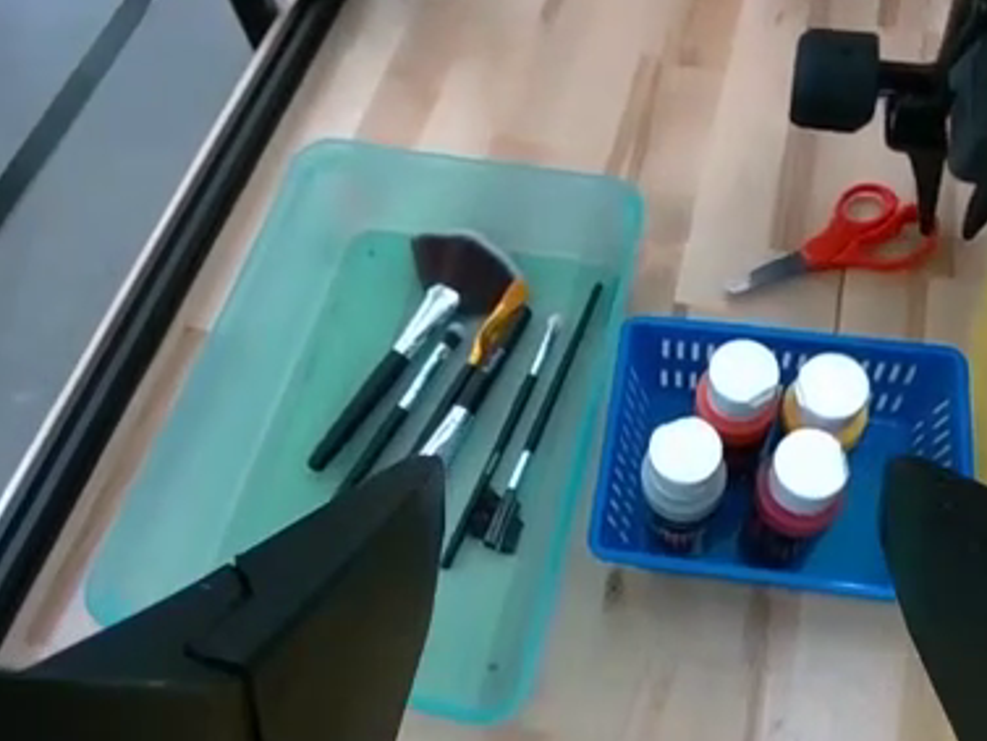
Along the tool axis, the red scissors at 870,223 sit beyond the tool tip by 36 cm.
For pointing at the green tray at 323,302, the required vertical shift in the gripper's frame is down.
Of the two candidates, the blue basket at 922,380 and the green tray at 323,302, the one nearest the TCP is the blue basket.
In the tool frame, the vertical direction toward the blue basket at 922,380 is down.
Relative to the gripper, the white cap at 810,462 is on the right.
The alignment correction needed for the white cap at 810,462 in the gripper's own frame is 7 cm to the right and 9 cm down.
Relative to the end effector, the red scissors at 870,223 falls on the right.
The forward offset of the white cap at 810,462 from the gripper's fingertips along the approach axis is 18 cm.
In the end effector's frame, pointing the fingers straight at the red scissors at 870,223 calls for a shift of 14 cm to the right and 4 cm down.
